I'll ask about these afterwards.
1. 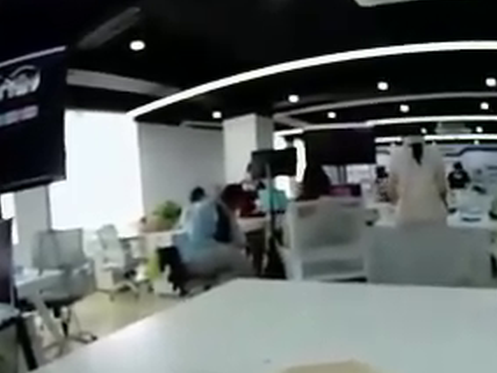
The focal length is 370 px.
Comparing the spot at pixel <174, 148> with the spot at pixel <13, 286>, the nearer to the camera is the spot at pixel <13, 286>.
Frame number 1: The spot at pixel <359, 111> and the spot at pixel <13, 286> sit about 5.44 m from each other.
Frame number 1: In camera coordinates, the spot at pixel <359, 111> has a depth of 5.55 m.
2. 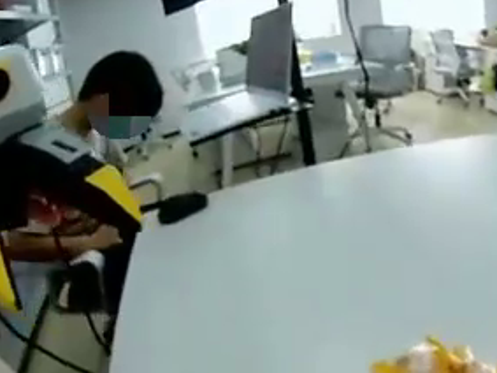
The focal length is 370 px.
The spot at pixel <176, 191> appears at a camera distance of 2.91 m.
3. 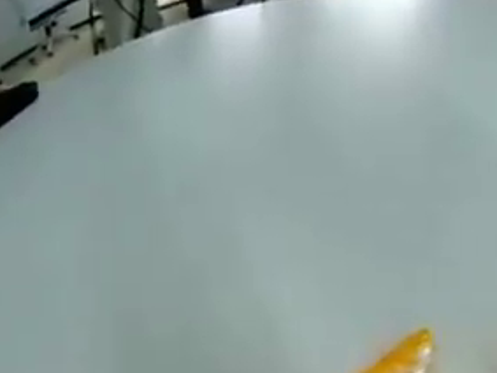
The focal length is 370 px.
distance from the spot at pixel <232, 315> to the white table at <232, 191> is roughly 0.09 m
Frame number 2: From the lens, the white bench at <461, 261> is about 0.39 m away.
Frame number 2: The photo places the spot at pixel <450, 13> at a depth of 4.12 m.
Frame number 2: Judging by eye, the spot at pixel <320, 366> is 0.31 m from the camera.
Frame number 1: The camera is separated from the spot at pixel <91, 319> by 3.43 m.
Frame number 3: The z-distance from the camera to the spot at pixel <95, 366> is 0.17 m.
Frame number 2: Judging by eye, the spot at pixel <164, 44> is 4.10 m from the camera.
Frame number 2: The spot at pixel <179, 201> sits 0.69 m from the camera.
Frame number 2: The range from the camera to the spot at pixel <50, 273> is 1.05 m.
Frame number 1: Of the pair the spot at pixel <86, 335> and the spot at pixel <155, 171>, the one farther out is the spot at pixel <155, 171>.
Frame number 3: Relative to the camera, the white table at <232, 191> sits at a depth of 0.24 m.
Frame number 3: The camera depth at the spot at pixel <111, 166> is 0.29 m.
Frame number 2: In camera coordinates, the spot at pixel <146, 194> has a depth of 3.03 m.
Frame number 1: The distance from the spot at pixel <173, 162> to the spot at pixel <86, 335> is 3.65 m.
